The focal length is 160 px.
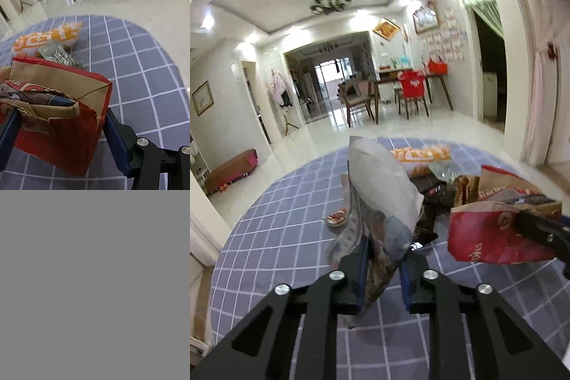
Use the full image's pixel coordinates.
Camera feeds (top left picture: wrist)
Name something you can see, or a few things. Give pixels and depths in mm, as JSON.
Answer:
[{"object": "red paper bag", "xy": [61, 118], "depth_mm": 96}, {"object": "orange snack packet", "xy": [48, 37], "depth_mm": 233}, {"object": "round checked table", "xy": [152, 92], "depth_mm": 161}]

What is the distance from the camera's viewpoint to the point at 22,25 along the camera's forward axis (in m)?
2.69

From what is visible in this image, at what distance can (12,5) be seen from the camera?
3165 mm

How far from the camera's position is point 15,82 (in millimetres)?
114

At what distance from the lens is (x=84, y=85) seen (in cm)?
11.0

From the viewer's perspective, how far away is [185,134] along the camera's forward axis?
0.12m

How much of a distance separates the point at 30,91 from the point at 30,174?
0.10 m

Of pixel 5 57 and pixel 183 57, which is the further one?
pixel 183 57

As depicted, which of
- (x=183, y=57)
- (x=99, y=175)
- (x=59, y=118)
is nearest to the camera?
(x=59, y=118)

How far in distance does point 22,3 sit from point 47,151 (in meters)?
4.60

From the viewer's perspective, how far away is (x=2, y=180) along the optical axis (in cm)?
14.3

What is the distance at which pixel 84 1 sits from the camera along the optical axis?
2433 millimetres

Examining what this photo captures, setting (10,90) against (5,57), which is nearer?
(10,90)

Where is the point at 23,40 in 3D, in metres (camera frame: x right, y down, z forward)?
(-0.114, -0.087, 0.228)

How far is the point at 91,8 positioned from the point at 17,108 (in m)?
2.39

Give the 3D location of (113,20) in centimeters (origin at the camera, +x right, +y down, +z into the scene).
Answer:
(3.9, -13.4, 27.0)

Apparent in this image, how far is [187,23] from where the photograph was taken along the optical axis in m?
1.28

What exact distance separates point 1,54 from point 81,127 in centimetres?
35.7
